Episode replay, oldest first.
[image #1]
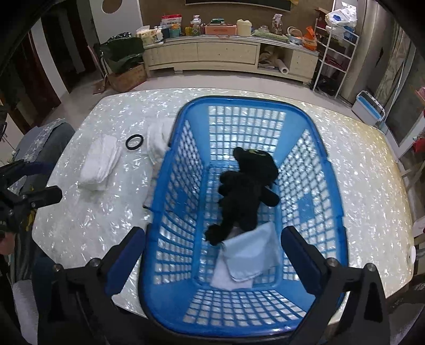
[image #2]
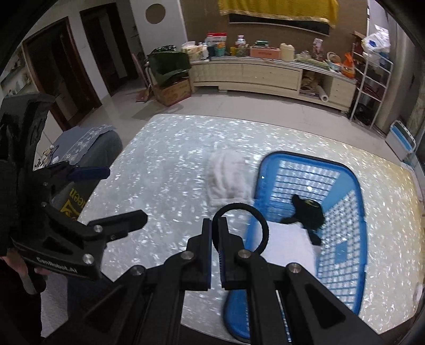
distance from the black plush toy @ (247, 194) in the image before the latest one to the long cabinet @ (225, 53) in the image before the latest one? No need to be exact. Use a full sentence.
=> The actual distance between the black plush toy @ (247, 194) in the image before the latest one and the long cabinet @ (225, 53) in the image before the latest one is close to 152 centimetres.
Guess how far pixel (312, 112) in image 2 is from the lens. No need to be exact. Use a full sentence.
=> In camera coordinates, pixel (312, 112) in image 2 has a depth of 123 centimetres.
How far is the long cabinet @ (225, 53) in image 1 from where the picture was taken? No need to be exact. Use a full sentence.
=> The long cabinet @ (225, 53) in image 1 is at a depth of 116 centimetres.
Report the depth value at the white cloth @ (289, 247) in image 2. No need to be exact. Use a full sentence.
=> The estimated depth of the white cloth @ (289, 247) in image 2 from the camera is 20 centimetres.
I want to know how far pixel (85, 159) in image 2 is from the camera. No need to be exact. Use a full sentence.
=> Pixel (85, 159) in image 2 appears at a camera distance of 57 centimetres.
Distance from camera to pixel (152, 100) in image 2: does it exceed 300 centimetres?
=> No
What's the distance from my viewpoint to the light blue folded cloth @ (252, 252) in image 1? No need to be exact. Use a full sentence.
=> In camera coordinates, the light blue folded cloth @ (252, 252) in image 1 has a depth of 21 centimetres.
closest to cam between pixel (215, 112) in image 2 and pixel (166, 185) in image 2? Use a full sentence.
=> Pixel (215, 112) in image 2 and pixel (166, 185) in image 2 differ in depth, and the closer of them is pixel (166, 185) in image 2.
